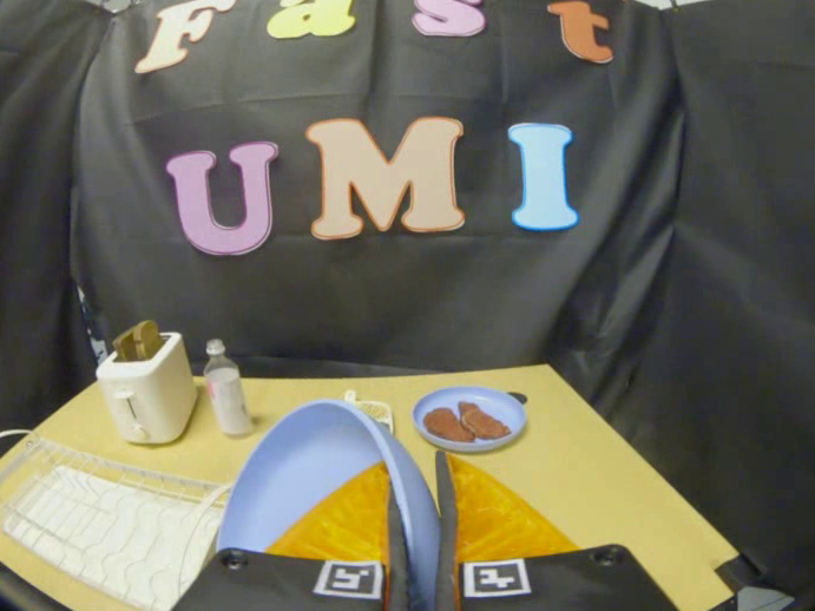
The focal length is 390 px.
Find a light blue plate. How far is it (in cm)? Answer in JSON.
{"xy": [498, 405], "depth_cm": 67.8}
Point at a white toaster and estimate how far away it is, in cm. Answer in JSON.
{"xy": [148, 387], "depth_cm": 49.8}
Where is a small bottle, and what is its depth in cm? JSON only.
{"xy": [221, 372], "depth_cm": 55.3}
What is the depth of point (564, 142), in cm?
86.1
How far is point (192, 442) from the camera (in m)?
0.561
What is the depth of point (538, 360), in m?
0.935
